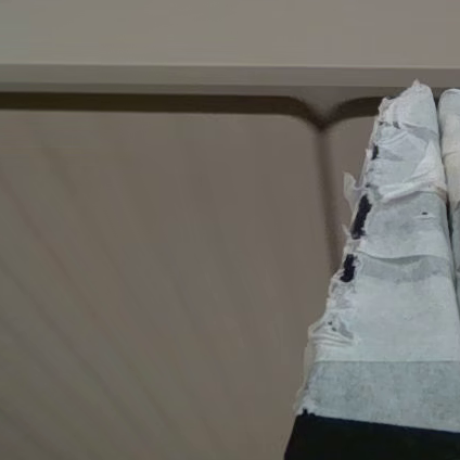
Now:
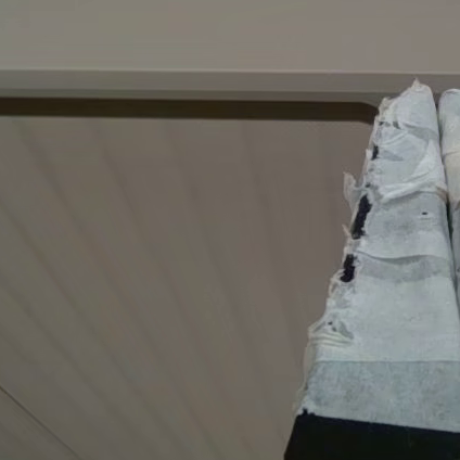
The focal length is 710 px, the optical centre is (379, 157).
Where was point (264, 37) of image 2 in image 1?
[197, 34]
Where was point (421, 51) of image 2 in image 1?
[350, 48]
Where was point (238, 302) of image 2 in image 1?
[192, 296]
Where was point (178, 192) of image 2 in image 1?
[122, 187]
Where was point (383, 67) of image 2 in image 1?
[311, 63]
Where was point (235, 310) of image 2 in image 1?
[190, 305]
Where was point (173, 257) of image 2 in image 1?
[123, 252]
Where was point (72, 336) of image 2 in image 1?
[33, 331]
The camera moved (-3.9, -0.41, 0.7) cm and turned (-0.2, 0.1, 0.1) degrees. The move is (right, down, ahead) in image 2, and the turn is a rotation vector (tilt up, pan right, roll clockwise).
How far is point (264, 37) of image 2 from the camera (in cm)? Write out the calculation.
Same point in image 1: (197, 34)
Lens distortion: small
Corrected for the turn = (197, 34) rotated by (0.2, -0.1, -0.1) degrees = (195, 32)
Disparity in x = 195 - 264 = -69 px
Pixels from centre = 195 - 379 = -184 px
Depth = (focal length · move right - pixels from centre · move ahead) / disparity = (710 · (-3.9) - (-184) · 0.7) / (-69) = (-2769 - (-128.8)) / (-69) = -2640.2 / (-69) = 38.3 cm
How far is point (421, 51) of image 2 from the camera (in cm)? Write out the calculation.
Same point in image 1: (350, 48)
Lens distortion: small
Corrected for the turn = (350, 48) rotated by (0.2, -0.1, -0.1) degrees = (349, 46)
Disparity in x = 349 - 421 = -72 px
Pixels from centre = 349 - 379 = -30 px
Depth = (focal length · move right - pixels from centre · move ahead) / disparity = (710 · (-3.9) - (-30) · 0.7) / (-72) = (-2769 - (-21)) / (-72) = -2748 / (-72) = 38.2 cm
